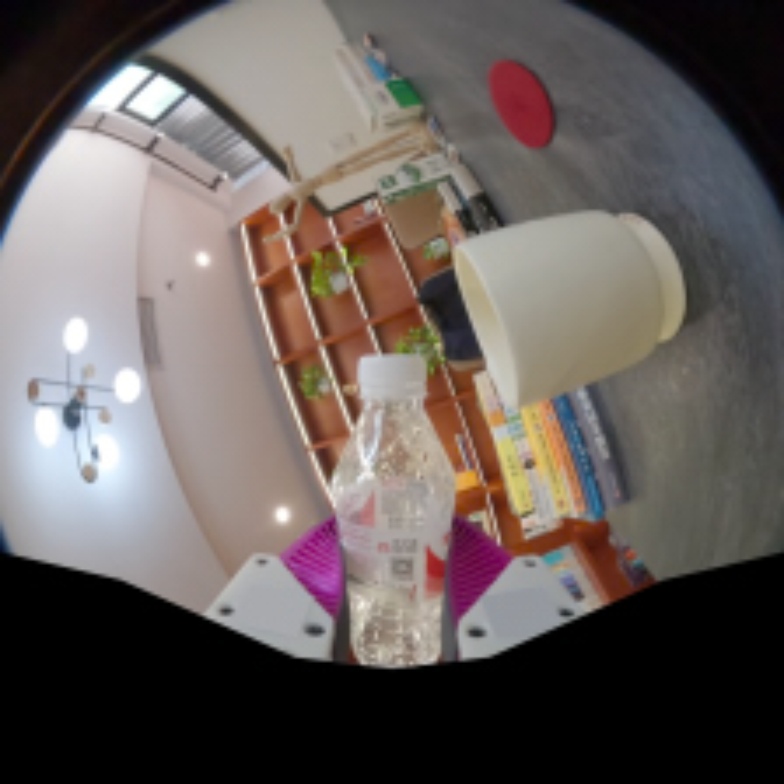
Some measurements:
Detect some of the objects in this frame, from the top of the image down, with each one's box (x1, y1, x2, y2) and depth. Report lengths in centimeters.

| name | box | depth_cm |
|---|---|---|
| wooden mannequin | [266, 122, 438, 242] | 41.8 |
| wooden bookshelf | [242, 203, 630, 602] | 246.1 |
| white cup | [455, 210, 686, 406] | 9.7 |
| green potted plant | [424, 238, 452, 262] | 220.1 |
| green potted plant | [312, 245, 368, 298] | 235.9 |
| green potted plant | [396, 326, 444, 374] | 222.4 |
| green potted plant | [298, 364, 332, 399] | 248.1 |
| book | [472, 371, 532, 518] | 34.7 |
| book | [567, 388, 626, 508] | 22.9 |
| book | [553, 396, 606, 522] | 28.6 |
| book | [539, 399, 588, 518] | 29.3 |
| book | [522, 406, 570, 518] | 32.5 |
| book | [504, 406, 556, 528] | 30.6 |
| book | [542, 546, 602, 612] | 125.6 |

